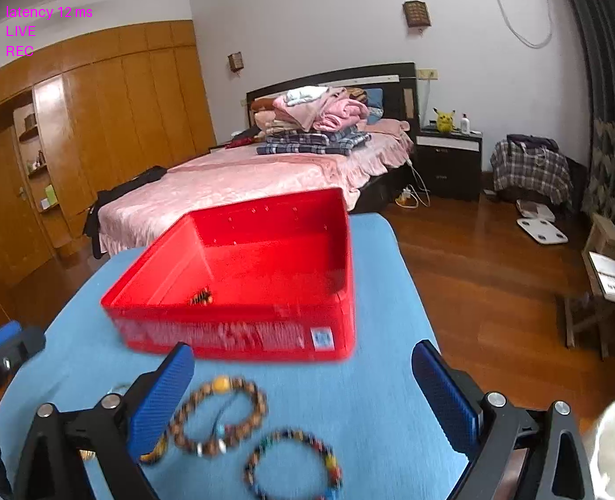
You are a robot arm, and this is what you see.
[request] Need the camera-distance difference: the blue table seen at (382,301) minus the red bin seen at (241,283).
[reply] -6.3 cm
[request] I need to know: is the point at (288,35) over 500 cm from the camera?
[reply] No
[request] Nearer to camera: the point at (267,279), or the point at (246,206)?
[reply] The point at (267,279)
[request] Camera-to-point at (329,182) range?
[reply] 118.9 cm
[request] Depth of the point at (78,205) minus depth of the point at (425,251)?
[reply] 95.9 cm
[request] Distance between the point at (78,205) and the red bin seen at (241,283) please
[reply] 315.2 cm
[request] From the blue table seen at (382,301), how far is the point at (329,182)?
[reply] 99.2 cm
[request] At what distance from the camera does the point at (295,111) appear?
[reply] 127.1 cm
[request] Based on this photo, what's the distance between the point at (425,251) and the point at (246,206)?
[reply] 108.9 cm
